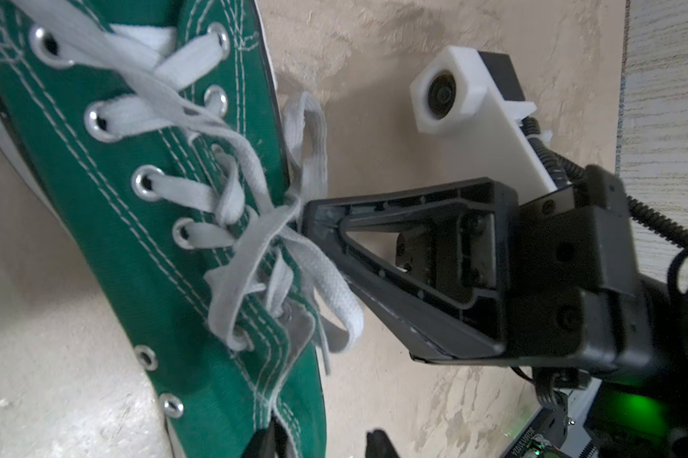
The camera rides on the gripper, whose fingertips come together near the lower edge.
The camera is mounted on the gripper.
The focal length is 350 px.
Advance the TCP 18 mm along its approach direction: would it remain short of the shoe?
yes
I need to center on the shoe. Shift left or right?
left
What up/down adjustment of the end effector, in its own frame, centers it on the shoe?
up by 88 mm
